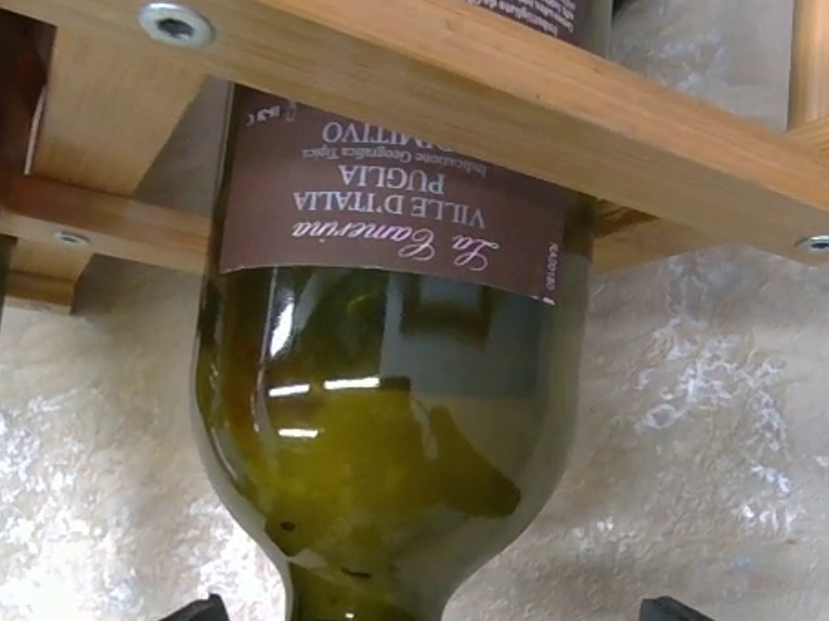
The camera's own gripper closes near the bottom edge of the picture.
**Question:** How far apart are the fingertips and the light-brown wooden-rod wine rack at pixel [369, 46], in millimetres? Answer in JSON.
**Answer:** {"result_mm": 98}

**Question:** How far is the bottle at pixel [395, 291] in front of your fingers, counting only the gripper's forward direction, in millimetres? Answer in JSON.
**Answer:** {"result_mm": 19}

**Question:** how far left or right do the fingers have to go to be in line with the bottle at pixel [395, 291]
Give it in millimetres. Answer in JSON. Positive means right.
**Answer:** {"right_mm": -5}

